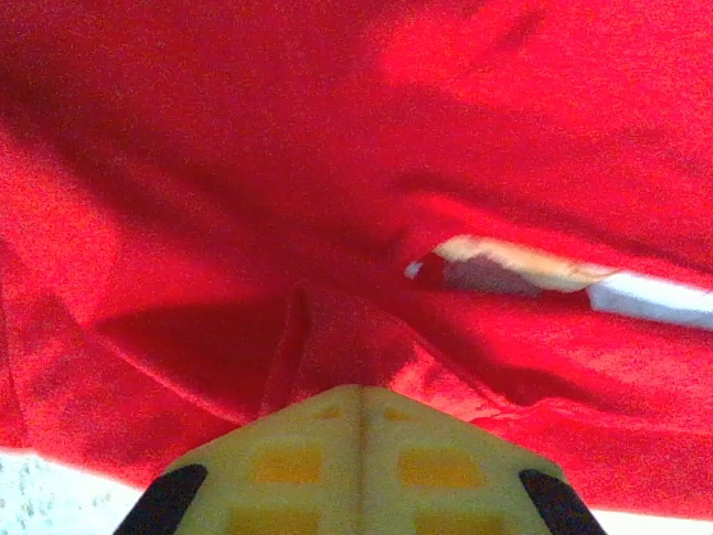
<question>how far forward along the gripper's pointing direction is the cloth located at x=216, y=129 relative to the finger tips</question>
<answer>10.3 cm.</answer>
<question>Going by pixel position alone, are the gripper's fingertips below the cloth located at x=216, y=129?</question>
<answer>Yes.</answer>
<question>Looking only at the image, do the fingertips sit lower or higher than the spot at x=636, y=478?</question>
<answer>Higher.</answer>
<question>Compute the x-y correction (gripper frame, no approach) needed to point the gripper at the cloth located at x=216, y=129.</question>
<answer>Left: 5.1 cm / up: 2.6 cm.</answer>
